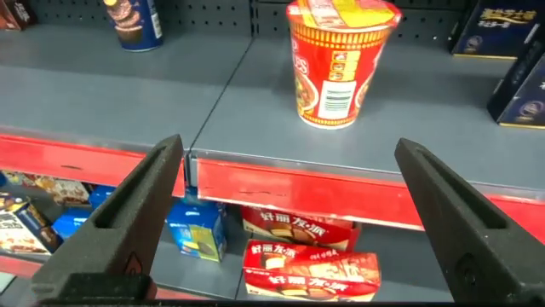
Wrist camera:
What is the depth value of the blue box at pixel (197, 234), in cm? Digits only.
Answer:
55.8
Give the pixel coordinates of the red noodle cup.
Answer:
(338, 59)
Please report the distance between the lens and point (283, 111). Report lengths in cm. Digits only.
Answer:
32.2
